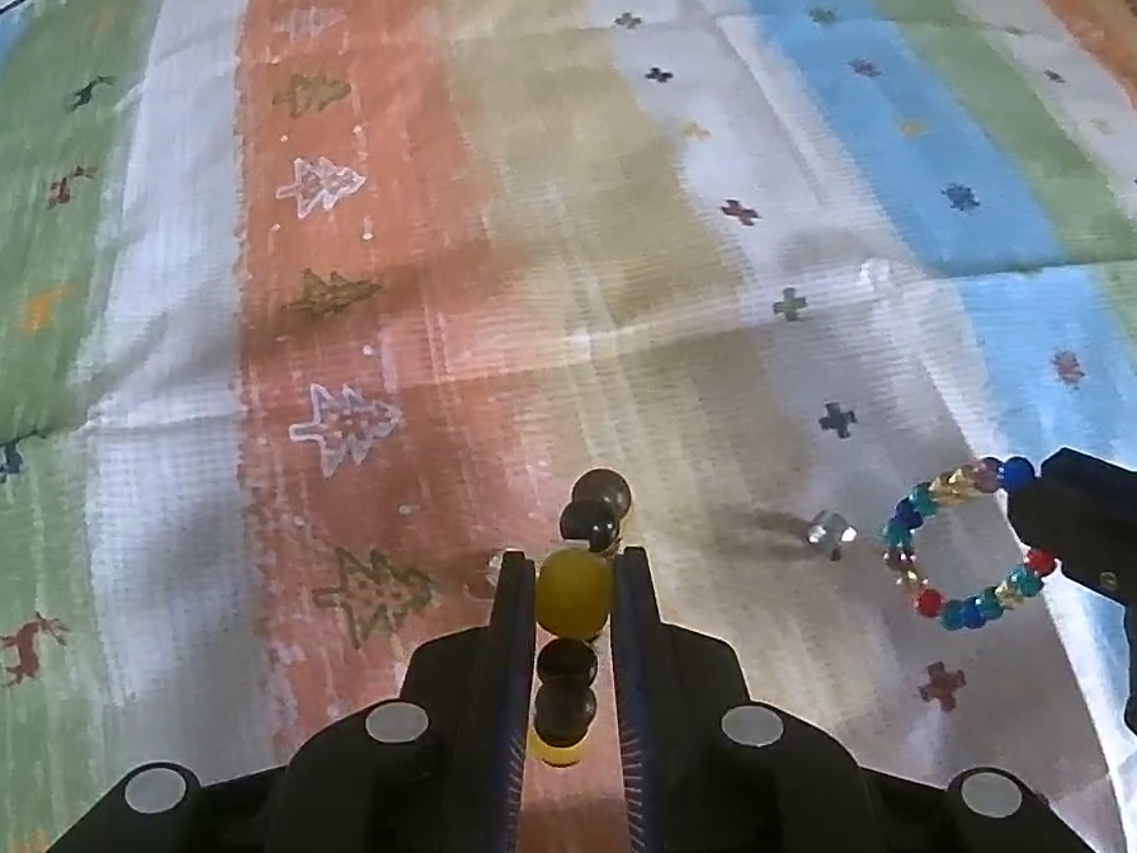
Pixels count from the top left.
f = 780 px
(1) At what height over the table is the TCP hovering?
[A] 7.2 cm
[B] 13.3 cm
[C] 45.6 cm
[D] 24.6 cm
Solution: [B]
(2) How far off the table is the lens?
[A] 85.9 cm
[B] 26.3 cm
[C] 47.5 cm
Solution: [B]
